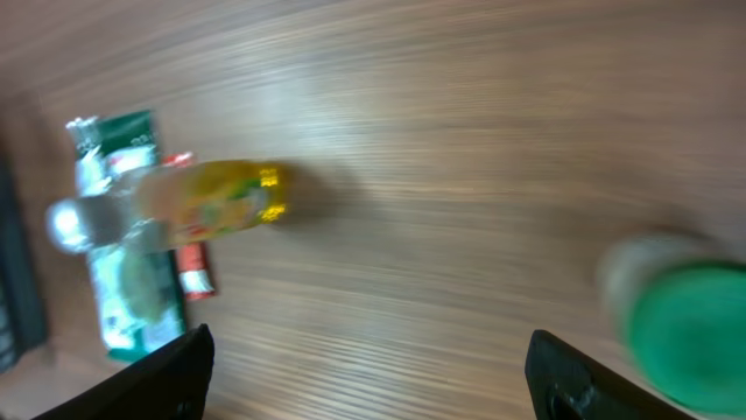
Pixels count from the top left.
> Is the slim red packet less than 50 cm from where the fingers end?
Yes
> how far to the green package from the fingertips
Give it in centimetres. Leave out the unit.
38.6
